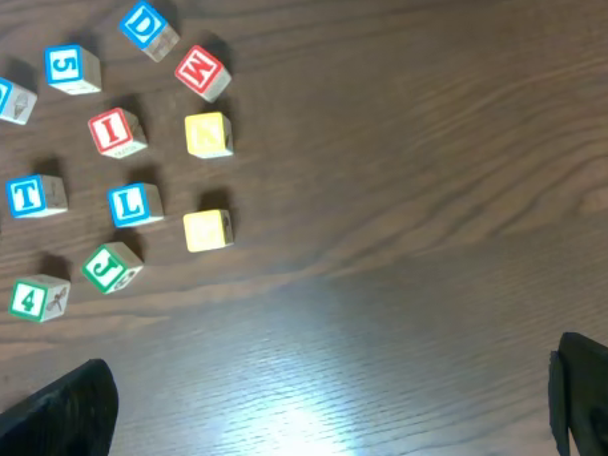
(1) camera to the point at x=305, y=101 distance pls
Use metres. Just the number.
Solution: 0.370
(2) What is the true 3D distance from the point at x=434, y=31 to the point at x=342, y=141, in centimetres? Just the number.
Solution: 12.2
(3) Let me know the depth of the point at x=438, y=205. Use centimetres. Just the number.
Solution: 36.3
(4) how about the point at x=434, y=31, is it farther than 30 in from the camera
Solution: No.
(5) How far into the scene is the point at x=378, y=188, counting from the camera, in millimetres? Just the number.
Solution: 367
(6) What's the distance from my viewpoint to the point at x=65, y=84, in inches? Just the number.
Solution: 14.1
